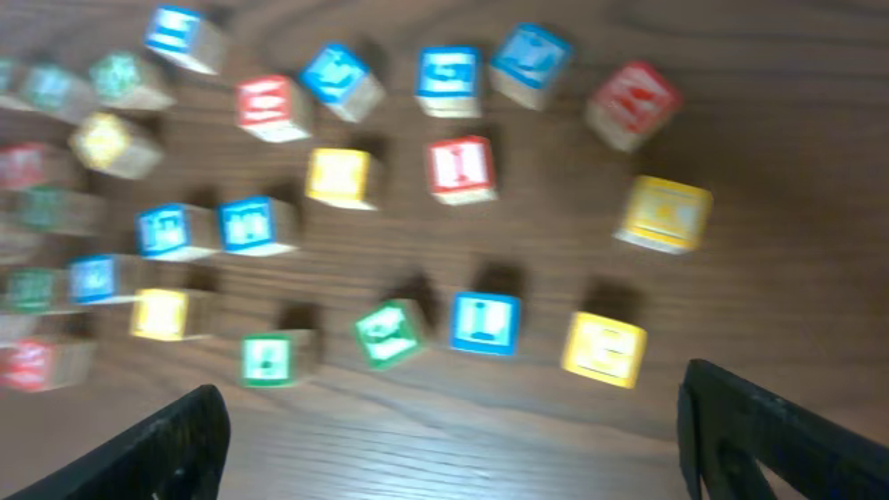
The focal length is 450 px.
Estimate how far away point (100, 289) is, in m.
0.291
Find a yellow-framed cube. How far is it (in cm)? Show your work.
Position in the image: (341, 185)
Endpoints: (309, 175), (376, 180)
Size in the image = sqrt((376 - 309)^2 + (180 - 175)^2) = 67 px
Real size: about 3.9 cm
Distance from the camera = focal length * real size / size in the image = 450 * 3.9 / 67 = 26.2 cm
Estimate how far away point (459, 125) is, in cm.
28.2
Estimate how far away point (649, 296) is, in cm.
24.8
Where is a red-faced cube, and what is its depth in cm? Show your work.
Position in the image: (461, 161)
Endpoints: (457, 139), (465, 202)
Size in the image = sqrt((465 - 457)^2 + (202 - 139)^2) = 64 px
Real size: about 3.6 cm
Distance from the camera = focal length * real size / size in the image = 450 * 3.6 / 64 = 25.3 cm
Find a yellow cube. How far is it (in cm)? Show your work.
Position in the image: (606, 342)
Endpoints: (568, 339), (639, 359)
Size in the image = sqrt((639 - 568)^2 + (359 - 339)^2) = 74 px
Real size: about 3.4 cm
Distance from the camera = focal length * real size / size in the image = 450 * 3.4 / 74 = 20.7 cm
